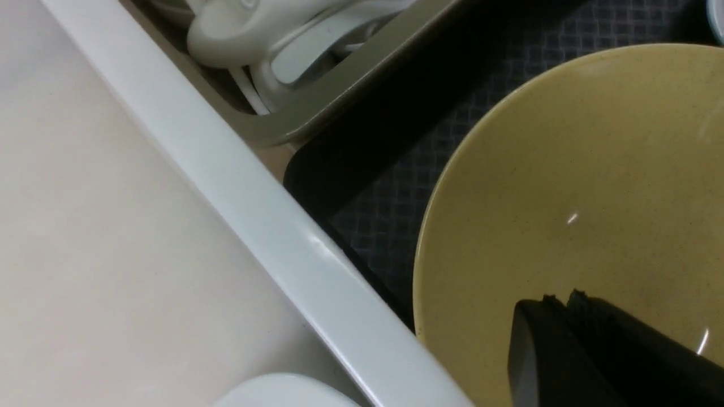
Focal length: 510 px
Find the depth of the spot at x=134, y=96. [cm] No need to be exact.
Its depth is about 17 cm.

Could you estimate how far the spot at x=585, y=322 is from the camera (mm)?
103 mm.

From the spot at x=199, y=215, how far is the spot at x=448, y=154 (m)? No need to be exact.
About 0.15 m, straight-line.

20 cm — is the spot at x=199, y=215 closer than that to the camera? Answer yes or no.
No

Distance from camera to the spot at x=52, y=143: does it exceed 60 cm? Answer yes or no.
No

